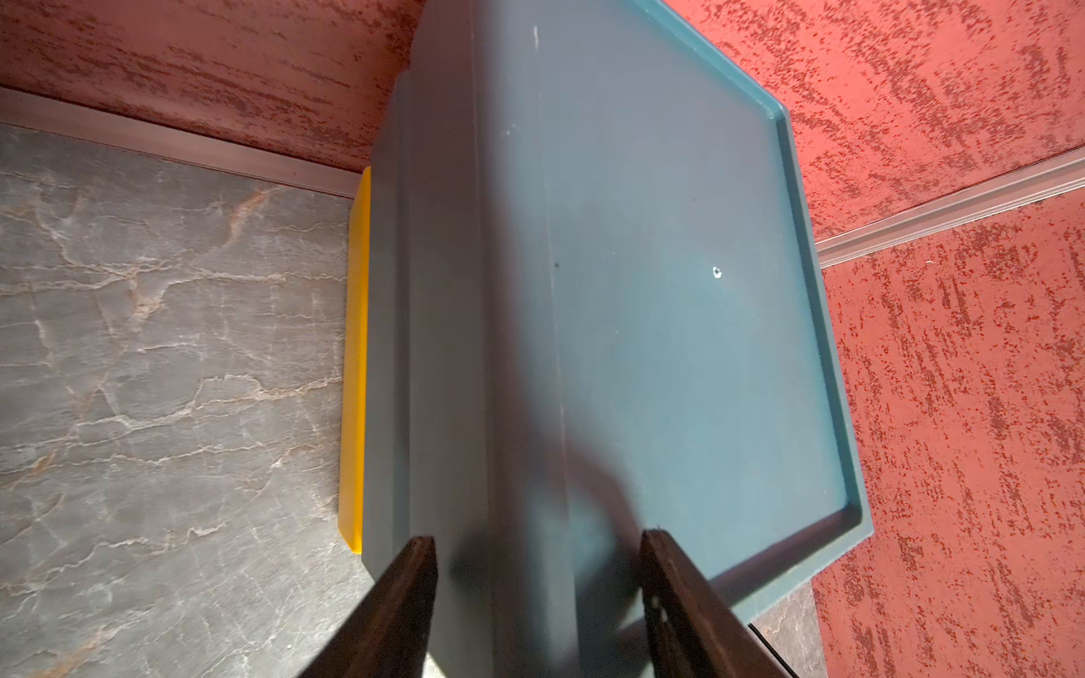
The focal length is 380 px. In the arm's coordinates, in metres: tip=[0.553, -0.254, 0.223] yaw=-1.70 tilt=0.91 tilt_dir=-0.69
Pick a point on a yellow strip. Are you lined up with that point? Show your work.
Yellow strip: at (352, 453)
Spot straight below the gripper: (538, 551)
Offset right in the image ≈ -0.020 m
Offset up in the image ≈ 0.022 m
Image right, in the arm's axes = (cos(yaw), sin(yaw)) = (cos(-1.70), sin(-1.70)) = (-0.129, -0.992)
Image up, in the arm's axes = (-sin(yaw), cos(yaw)) = (0.992, -0.129)
Move = offset right × image right + offset up × image up = -0.020 × (-0.129, -0.992) + 0.022 × (0.992, -0.129) = (0.024, 0.017) m
Target = tip + move = (0.553, -0.254) + (0.024, 0.017) = (0.577, -0.237) m
Length of the move = √(0.024² + 0.017²) = 0.029 m
Lined up (within 0.02 m)? 0.029 ≥ 0.02, so no
